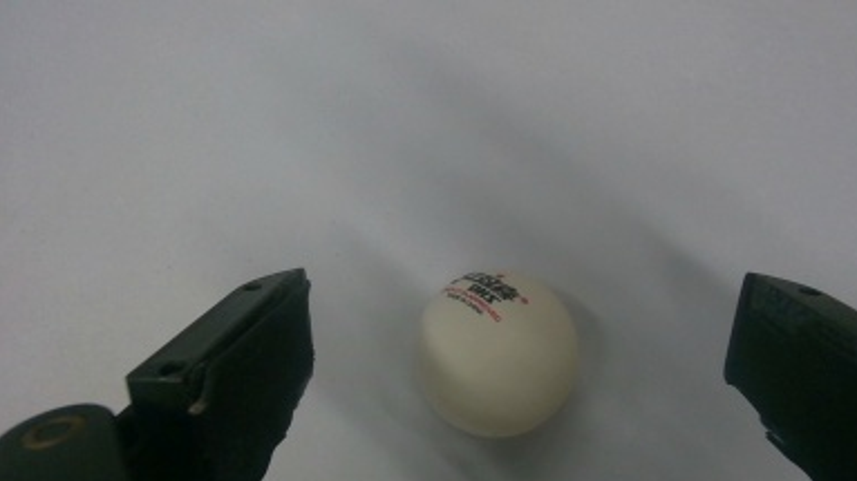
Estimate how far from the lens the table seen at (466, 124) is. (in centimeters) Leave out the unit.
16.1

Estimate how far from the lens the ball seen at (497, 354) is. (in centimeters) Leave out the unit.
10.4

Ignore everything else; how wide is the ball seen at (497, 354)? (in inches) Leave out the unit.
1.4

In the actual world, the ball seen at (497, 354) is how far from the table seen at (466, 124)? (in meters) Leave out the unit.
0.087

